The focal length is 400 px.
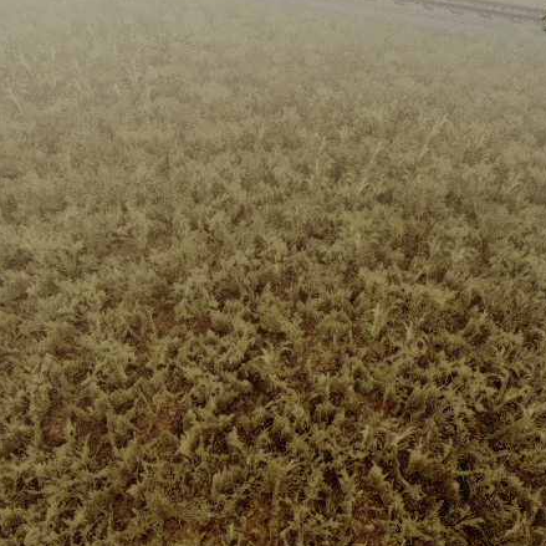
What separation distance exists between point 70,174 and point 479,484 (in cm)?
625

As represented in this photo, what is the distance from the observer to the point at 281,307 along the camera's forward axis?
16.5 feet

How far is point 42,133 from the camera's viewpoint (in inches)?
294

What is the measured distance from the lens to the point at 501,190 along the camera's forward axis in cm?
674

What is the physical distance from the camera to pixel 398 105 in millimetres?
8063

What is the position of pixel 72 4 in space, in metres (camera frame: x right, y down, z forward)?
(-6.18, -8.40, 12.49)

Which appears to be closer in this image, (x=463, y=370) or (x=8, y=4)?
(x=463, y=370)

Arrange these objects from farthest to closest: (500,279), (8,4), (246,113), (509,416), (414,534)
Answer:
(8,4), (246,113), (500,279), (509,416), (414,534)

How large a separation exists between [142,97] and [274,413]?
6939 millimetres

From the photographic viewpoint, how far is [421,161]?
7283 millimetres

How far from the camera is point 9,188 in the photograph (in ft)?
19.7

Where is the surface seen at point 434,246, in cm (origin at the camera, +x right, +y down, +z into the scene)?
(229, -38, 539)

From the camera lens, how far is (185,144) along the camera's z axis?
25.1 ft

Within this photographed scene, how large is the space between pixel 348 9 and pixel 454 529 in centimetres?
1548

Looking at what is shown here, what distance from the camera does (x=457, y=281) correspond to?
17.4ft

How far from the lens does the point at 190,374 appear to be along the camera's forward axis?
13.9 ft

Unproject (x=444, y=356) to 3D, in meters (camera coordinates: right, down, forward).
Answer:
(2.03, 0.97, 4.59)

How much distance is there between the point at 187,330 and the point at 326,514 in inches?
99.2

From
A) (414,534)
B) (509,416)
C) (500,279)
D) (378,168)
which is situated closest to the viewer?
(414,534)

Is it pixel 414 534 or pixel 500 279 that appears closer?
pixel 414 534

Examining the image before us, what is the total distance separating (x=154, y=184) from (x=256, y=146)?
2.04m

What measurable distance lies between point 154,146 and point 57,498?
5.46m
